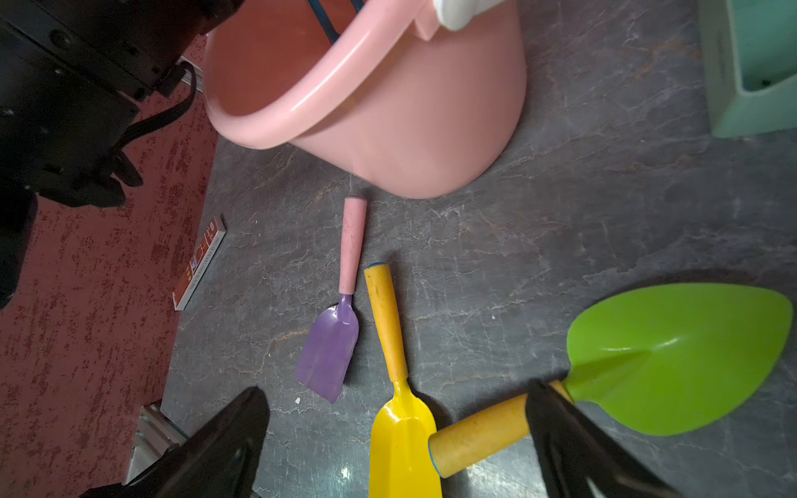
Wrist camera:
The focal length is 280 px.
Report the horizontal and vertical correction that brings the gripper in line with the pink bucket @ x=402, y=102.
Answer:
0.4 cm right, 8.4 cm up
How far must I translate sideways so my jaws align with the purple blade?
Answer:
8.0 cm left
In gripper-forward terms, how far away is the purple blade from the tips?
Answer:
15.7 cm
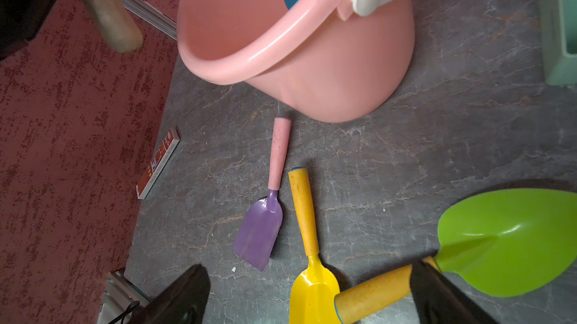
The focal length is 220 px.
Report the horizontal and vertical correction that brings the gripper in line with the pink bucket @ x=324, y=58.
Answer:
1.2 cm right, 7.4 cm up
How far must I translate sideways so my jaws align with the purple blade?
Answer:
8.0 cm left
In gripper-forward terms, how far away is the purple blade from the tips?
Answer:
16.7 cm
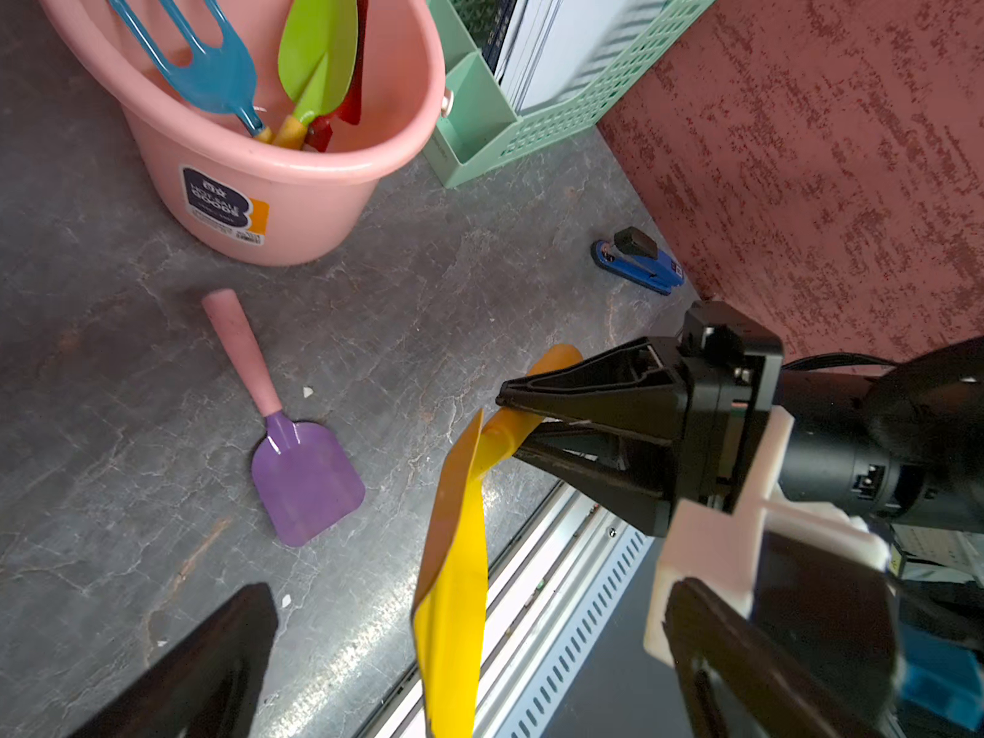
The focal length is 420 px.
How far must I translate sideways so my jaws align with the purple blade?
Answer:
13.5 cm left
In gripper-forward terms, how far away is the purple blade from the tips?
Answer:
20.8 cm
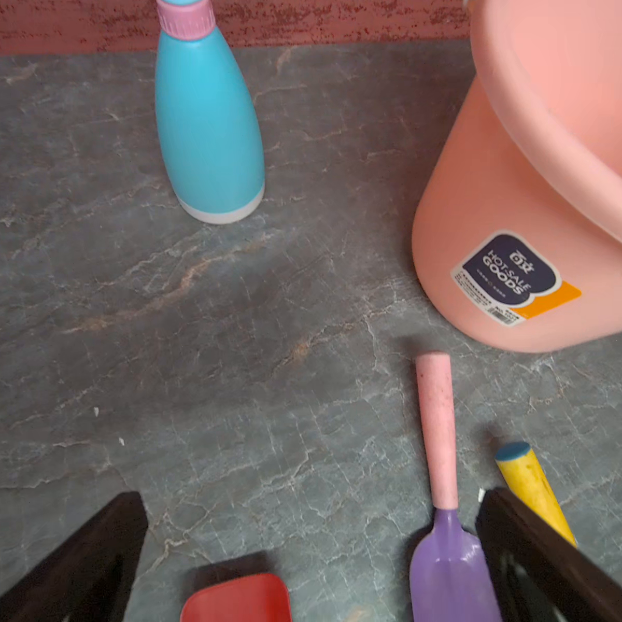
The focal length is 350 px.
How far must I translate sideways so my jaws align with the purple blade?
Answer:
9.3 cm right
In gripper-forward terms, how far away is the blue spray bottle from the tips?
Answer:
20.1 cm
